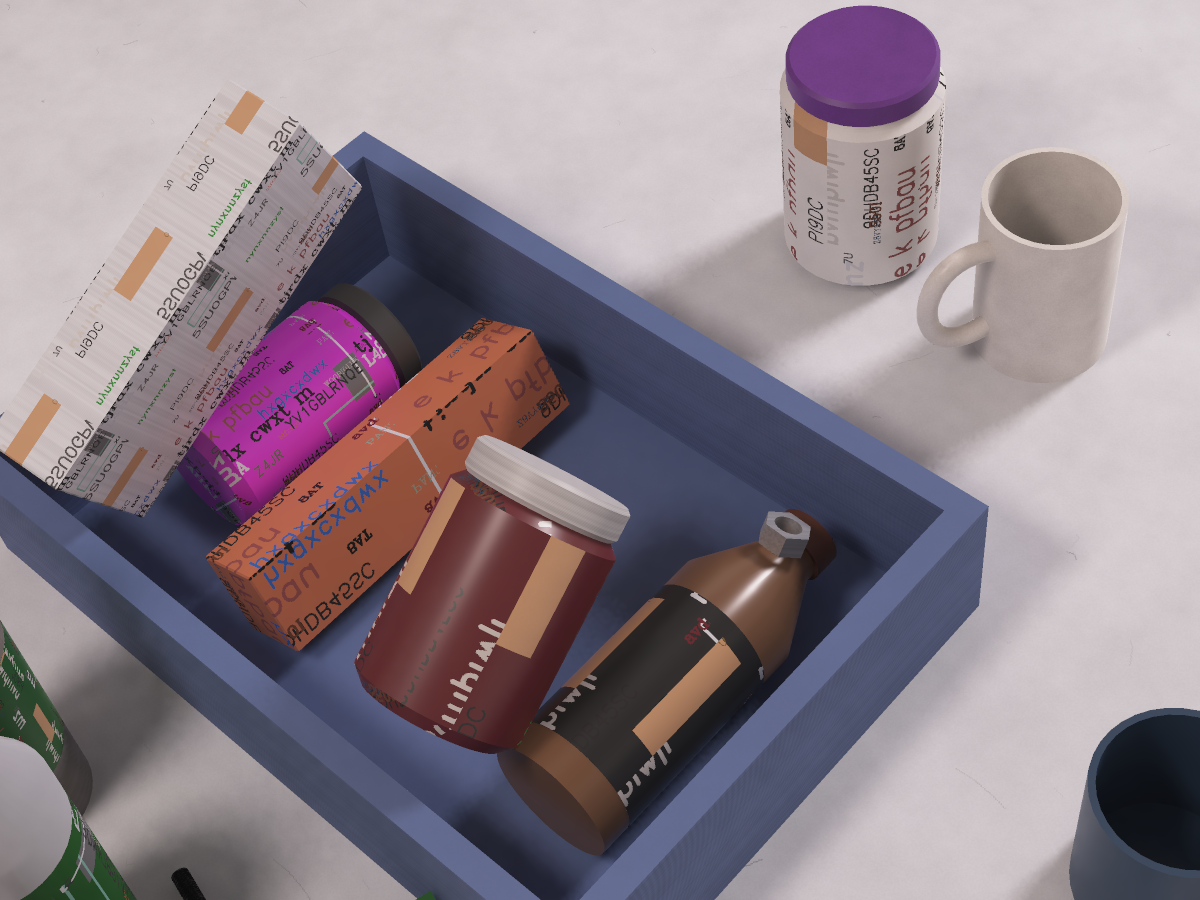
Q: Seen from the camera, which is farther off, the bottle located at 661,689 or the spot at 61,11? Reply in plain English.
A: Seen from the camera, of the bottle located at 661,689 and the spot at 61,11 the further one is the spot at 61,11.
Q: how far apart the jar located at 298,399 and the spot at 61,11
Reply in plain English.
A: The distance from the jar located at 298,399 to the spot at 61,11 is 42.7 cm.
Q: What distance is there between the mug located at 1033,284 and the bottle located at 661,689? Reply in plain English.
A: The distance of the mug located at 1033,284 from the bottle located at 661,689 is about 26.4 cm.
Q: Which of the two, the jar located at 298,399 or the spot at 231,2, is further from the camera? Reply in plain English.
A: Of the jar located at 298,399 and the spot at 231,2, the one farther from the camera is the spot at 231,2.
